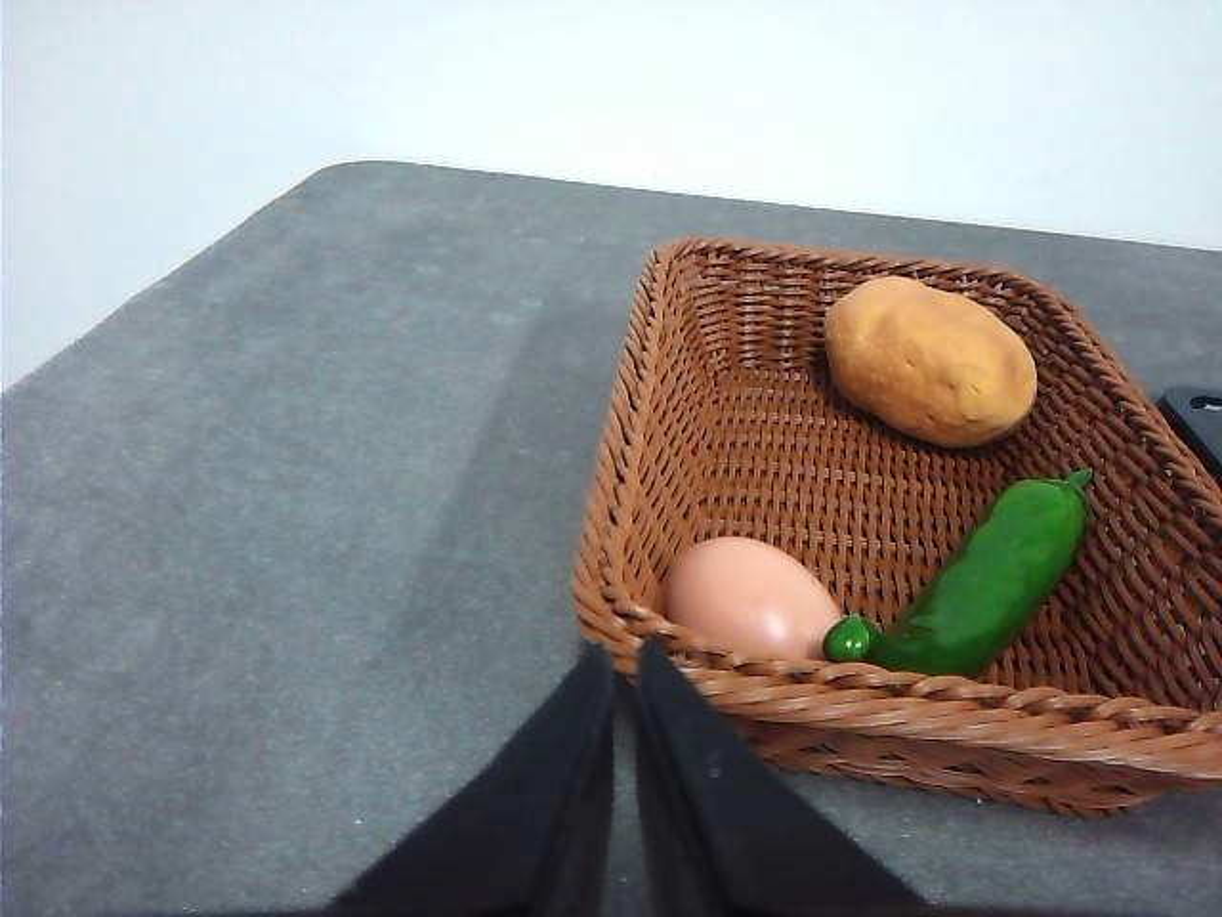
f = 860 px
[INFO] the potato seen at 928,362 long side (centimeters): 9.3
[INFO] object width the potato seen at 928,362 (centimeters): 6.3
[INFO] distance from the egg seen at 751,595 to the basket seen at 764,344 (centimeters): 21.8
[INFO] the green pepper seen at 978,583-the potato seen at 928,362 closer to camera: green pepper
